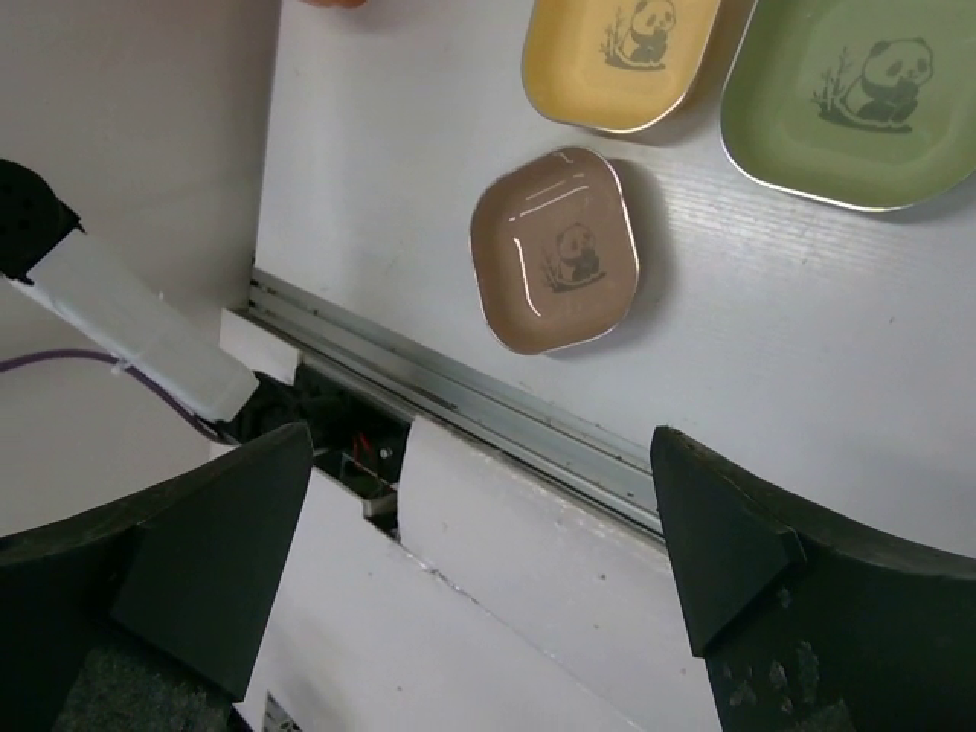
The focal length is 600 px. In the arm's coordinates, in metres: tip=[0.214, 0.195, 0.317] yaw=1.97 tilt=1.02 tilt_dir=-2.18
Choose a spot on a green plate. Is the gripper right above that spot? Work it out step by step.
Green plate: pixel (854, 92)
Going straight down, the gripper lands at: (801, 371)
Error right in the image ≈ 0.025 m
Error up in the image ≈ 0.164 m
Image right, in the arm's axes = (cos(yaw), sin(yaw)) = (cos(1.97), sin(1.97)) = (-0.389, 0.921)
Image up, in the arm's axes = (-sin(yaw), cos(yaw)) = (-0.921, -0.389)
Move = error right × image right + error up × image up = 0.025 × (-0.389, 0.921) + 0.164 × (-0.921, -0.389) = (-0.161, -0.041) m
Goal = tip + move = (0.214, 0.195) + (-0.161, -0.041) = (0.053, 0.154) m
Length of the move = √((-0.161)² + (-0.041)²) = 0.166 m
Lined up (within 0.02 m)? 0.166 ≥ 0.02, so no
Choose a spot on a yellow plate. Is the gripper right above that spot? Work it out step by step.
Yellow plate: pixel (618, 52)
Going straight down, the gripper lands at: (801, 371)
Error right in the image ≈ -0.127 m
Error up in the image ≈ 0.226 m
Image right, in the arm's axes = (cos(yaw), sin(yaw)) = (cos(1.97), sin(1.97)) = (-0.389, 0.921)
Image up, in the arm's axes = (-sin(yaw), cos(yaw)) = (-0.921, -0.389)
Move = error right × image right + error up × image up = -0.127 × (-0.389, 0.921) + 0.226 × (-0.921, -0.389) = (-0.159, -0.205) m
Goal = tip + move = (0.214, 0.195) + (-0.159, -0.205) = (0.055, -0.010) m
Length of the move = √((-0.159)² + (-0.205)²) = 0.259 m
Lined up (within 0.02 m)? 0.259 ≥ 0.02, so no
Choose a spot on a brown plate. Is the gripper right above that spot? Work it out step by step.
Brown plate: pixel (557, 252)
Going straight down, the gripper lands at: (801, 371)
Error right in the image ≈ -0.181 m
Error up in the image ≈ 0.086 m
Image right, in the arm's axes = (cos(yaw), sin(yaw)) = (cos(1.97), sin(1.97)) = (-0.389, 0.921)
Image up, in the arm's axes = (-sin(yaw), cos(yaw)) = (-0.921, -0.389)
Move = error right × image right + error up × image up = -0.181 × (-0.389, 0.921) + 0.086 × (-0.921, -0.389) = (-0.009, -0.200) m
Goal = tip + move = (0.214, 0.195) + (-0.009, -0.200) = (0.205, -0.005) m
Length of the move = √((-0.009)² + (-0.200)²) = 0.200 m
Lined up (within 0.02 m)? 0.200 ≥ 0.02, so no
